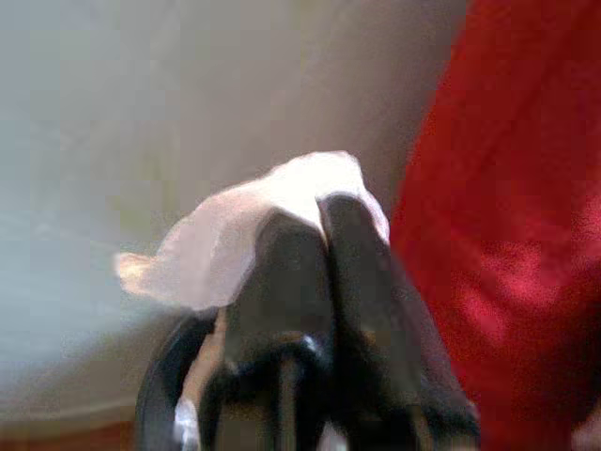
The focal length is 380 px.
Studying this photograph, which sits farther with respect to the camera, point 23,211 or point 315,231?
point 23,211

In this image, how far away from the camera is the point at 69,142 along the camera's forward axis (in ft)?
1.048

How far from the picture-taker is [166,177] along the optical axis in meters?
0.358

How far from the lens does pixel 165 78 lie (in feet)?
0.980

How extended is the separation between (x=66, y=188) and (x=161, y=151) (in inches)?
3.77

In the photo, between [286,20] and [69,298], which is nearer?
[286,20]

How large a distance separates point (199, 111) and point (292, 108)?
0.264ft

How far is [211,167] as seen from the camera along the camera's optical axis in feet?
1.185

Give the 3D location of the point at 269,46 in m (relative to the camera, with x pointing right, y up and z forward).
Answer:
(-0.019, 0.141, 0.296)

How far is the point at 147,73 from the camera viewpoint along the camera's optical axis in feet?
0.964

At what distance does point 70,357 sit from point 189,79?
444 mm

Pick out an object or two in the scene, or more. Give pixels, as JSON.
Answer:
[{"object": "tissue", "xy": [254, 231]}]

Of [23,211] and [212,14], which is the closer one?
[212,14]

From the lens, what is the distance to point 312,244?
6.6cm

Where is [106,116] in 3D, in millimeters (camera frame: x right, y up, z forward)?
(-153, 89, 311)

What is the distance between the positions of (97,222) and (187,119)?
0.146 metres

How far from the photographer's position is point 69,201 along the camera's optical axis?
357 millimetres

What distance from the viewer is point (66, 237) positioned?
38.4 centimetres
